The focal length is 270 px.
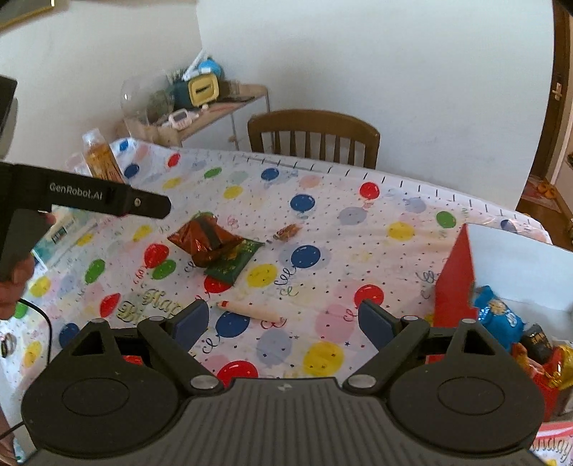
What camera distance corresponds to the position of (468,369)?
0.169 ft

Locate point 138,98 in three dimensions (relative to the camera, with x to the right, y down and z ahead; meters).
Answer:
(-0.524, -0.506, 0.764)

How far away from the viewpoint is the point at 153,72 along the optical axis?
31.45 inches

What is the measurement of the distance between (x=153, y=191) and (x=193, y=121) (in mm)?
415

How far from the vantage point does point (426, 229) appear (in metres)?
0.383

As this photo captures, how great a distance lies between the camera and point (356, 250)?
0.366 m

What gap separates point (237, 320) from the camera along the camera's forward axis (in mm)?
300

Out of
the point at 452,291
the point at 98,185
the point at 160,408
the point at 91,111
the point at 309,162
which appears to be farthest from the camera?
the point at 91,111

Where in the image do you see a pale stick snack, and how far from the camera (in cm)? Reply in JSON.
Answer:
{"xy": [251, 308], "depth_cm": 30.7}

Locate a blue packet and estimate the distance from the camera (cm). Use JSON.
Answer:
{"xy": [499, 315], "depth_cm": 22.0}

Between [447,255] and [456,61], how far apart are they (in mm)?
868

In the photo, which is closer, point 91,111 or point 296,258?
point 296,258

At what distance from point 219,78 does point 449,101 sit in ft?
3.342

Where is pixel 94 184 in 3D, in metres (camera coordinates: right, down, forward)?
(-0.103, -0.030, 0.118)

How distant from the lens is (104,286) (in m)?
0.347

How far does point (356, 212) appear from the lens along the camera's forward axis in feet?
1.406

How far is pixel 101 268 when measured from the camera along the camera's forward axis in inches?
14.77

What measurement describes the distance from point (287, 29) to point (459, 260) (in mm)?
1104

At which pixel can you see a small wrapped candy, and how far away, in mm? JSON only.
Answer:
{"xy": [288, 231], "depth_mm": 393}

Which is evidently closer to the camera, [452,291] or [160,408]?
[160,408]
